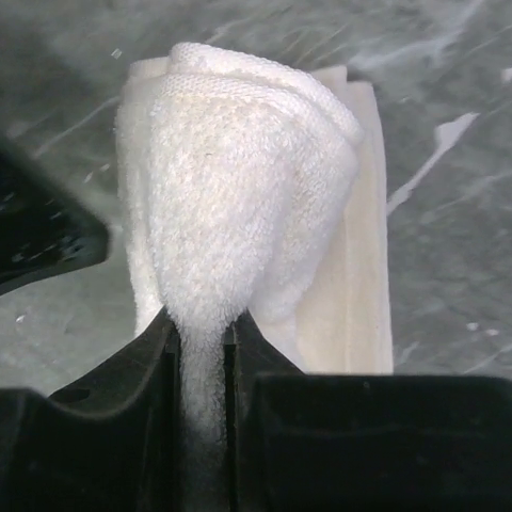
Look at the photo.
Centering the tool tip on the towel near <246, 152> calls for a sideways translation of 1.1 centimeters right.
